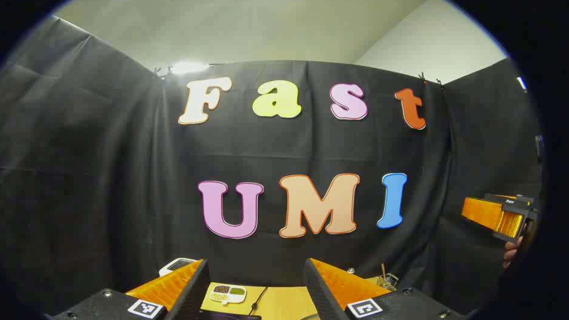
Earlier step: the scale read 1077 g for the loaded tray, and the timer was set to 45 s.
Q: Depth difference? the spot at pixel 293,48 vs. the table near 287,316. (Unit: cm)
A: 63.3
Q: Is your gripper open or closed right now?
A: It is open, with a wide gap between the two fingers.
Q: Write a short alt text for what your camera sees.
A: A fisheye view past two gripper fingers of colourful cut-out letters on a black curtain.
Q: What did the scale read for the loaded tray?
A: 1077 g
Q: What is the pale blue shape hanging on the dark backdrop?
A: It is a cut-out letter I.
